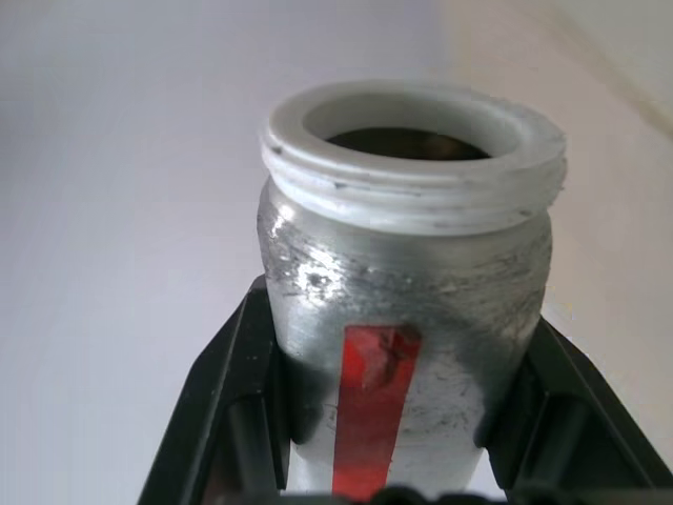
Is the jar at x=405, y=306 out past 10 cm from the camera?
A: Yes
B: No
B: No
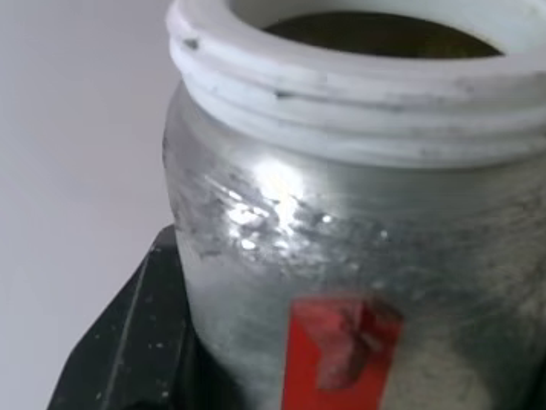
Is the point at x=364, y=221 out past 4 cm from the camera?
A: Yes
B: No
A: Yes
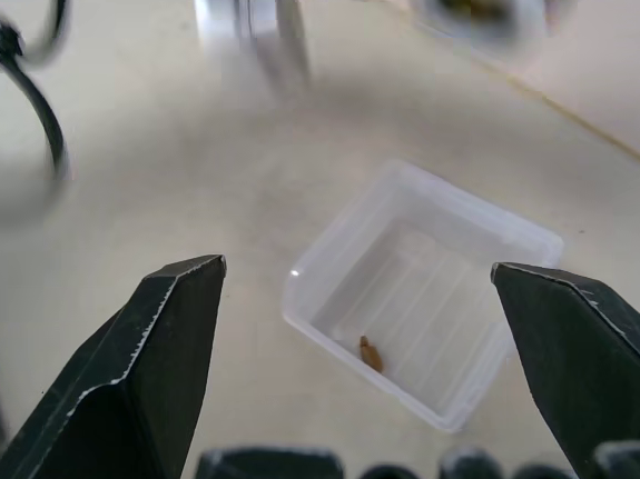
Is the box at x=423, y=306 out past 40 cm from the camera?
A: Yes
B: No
B: No
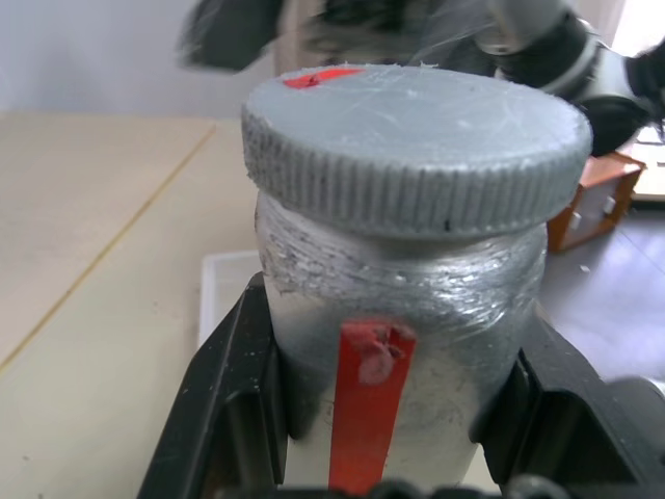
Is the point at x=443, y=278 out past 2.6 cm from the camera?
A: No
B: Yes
B: Yes
